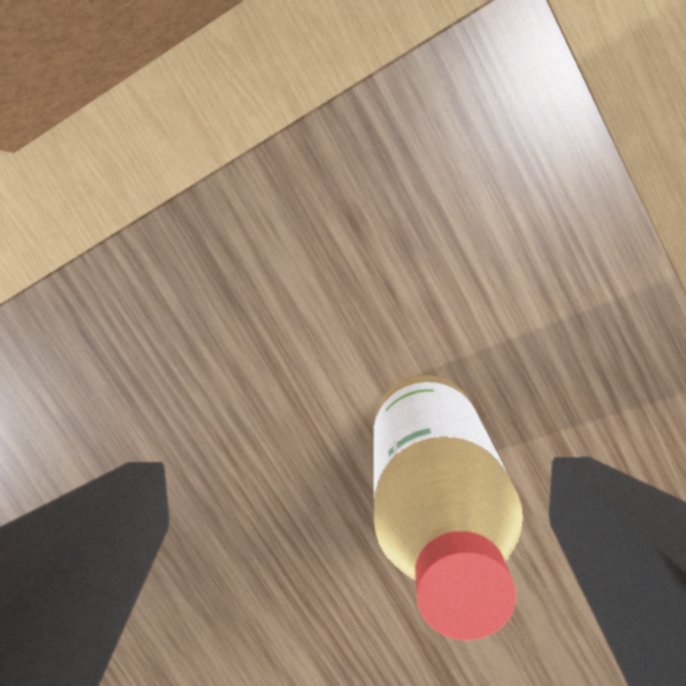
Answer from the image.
What's the distance to the bottle at (445, 506) from the camera position?
That's 20.8 cm.
Of the two, the spot at pixel (560, 380) and the spot at pixel (102, 83), which is closest to the camera?
Pretty sure it's the spot at pixel (560, 380).
I want to know how far the spot at pixel (228, 299) is from the camera.
Depth: 33.1 cm.
How far is the spot at pixel (632, 135) from me, looking through this camera?
The camera is 98.8 cm from the spot at pixel (632, 135).
